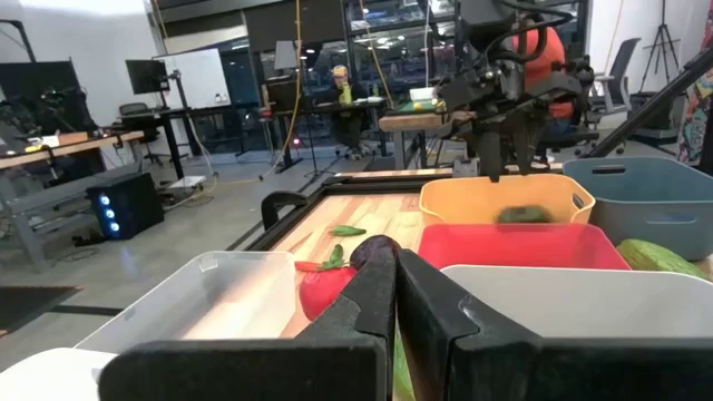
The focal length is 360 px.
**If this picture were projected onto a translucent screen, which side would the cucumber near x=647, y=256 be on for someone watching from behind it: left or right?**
left

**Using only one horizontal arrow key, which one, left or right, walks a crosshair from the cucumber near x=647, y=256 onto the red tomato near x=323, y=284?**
left

